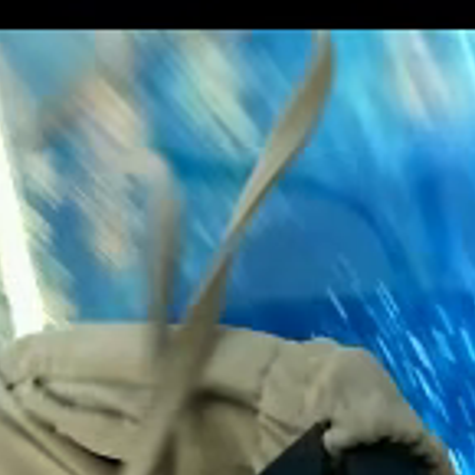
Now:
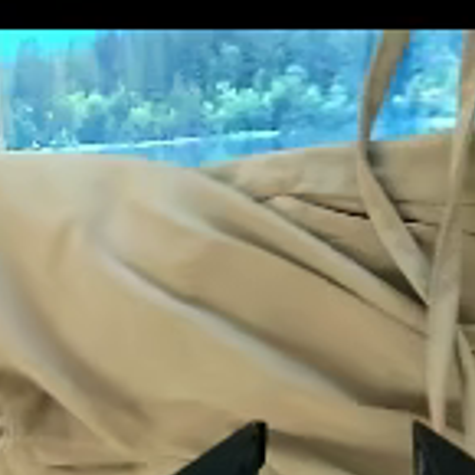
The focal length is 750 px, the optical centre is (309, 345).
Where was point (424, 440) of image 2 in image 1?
on the gripper
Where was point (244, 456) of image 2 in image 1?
on the gripper
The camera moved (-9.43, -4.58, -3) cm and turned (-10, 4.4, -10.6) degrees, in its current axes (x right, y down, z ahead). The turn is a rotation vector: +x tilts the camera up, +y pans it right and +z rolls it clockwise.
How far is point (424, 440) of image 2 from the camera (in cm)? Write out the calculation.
Match in image 1: it moves with the camera, so can't triangulate
Depth ≈ 15.5 cm
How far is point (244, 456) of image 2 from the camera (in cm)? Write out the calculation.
Match in image 1: it moves with the camera, so can't triangulate
Depth ≈ 14.5 cm
